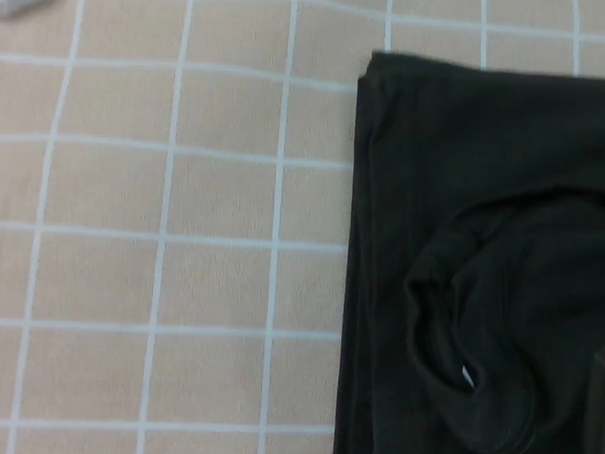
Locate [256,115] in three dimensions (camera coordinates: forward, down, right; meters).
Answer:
(0.330, -0.049, -0.020)

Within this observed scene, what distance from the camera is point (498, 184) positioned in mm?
324

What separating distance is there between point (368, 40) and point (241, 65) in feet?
0.199

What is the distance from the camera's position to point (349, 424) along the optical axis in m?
0.305

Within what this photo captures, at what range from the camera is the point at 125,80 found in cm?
32.9

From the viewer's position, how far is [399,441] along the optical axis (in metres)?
0.288

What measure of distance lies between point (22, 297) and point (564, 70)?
0.862 ft

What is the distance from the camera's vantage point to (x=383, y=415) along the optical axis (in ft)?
0.955

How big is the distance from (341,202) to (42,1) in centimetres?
15.7

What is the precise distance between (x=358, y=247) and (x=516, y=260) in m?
0.068

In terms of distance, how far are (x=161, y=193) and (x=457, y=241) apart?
12.7cm

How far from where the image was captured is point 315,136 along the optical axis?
0.331 m

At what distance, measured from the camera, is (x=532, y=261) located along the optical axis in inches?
12.31

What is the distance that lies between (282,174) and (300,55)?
0.057 metres

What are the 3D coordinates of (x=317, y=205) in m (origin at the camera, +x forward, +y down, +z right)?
(0.325, -0.010, 0.007)

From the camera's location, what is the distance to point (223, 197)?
322 mm

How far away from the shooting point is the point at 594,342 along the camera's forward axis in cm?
30.4

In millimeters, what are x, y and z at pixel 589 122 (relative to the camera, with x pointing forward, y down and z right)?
(334, -49, 133)
